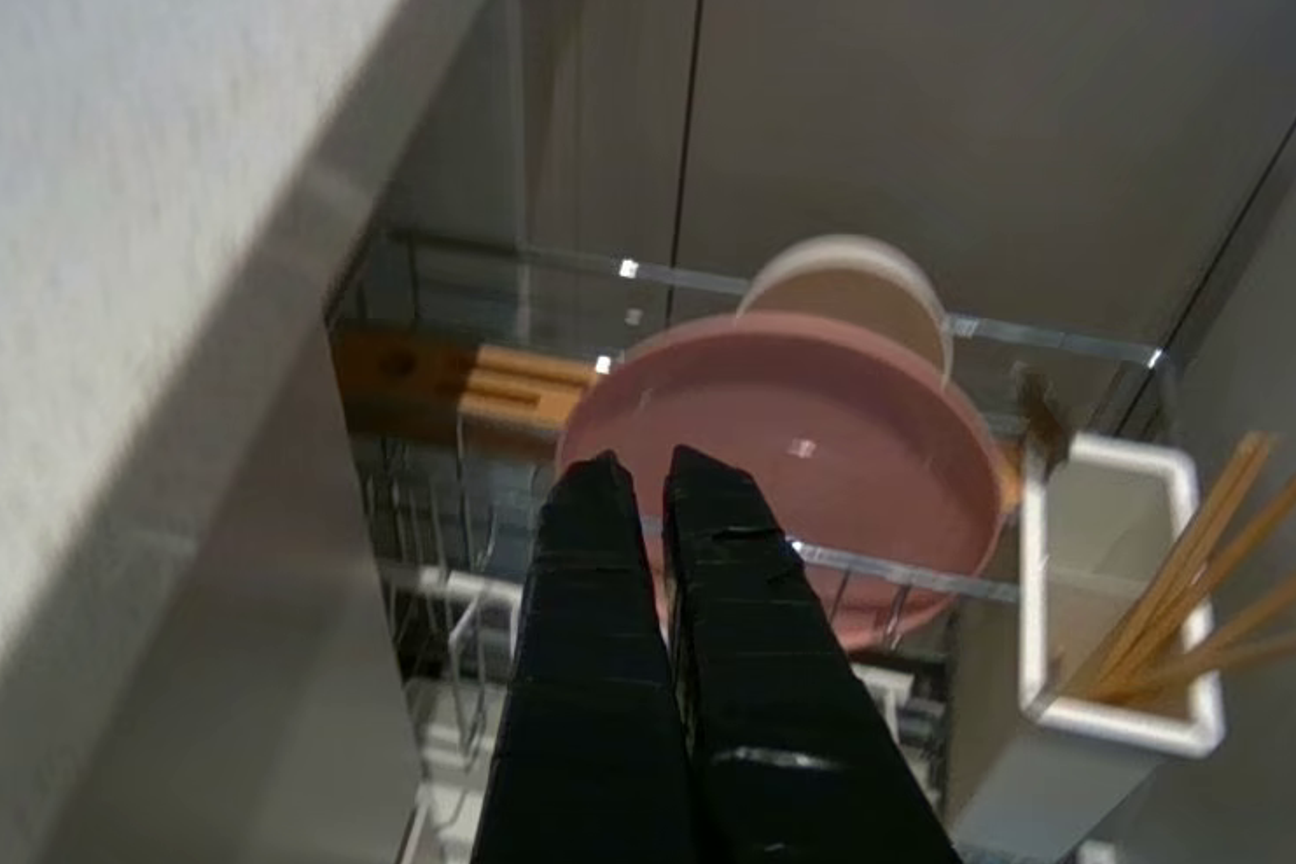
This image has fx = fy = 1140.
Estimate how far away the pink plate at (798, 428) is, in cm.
48.0
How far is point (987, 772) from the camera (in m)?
0.530
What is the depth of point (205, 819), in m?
0.322
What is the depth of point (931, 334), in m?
0.562
